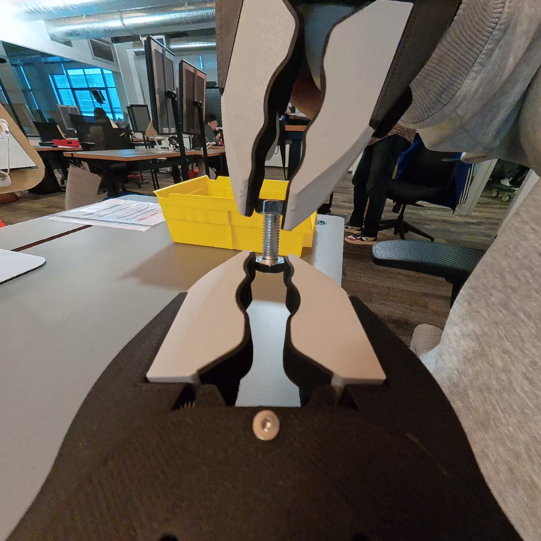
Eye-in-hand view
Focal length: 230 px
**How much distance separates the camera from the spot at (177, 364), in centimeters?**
6.7 cm

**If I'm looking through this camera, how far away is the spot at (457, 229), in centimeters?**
265.4 cm

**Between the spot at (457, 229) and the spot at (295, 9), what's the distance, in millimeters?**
3373 mm

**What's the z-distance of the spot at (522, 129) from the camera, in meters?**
0.217 m

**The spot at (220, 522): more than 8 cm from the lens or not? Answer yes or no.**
no

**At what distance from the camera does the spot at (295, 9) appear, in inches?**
4.0 in

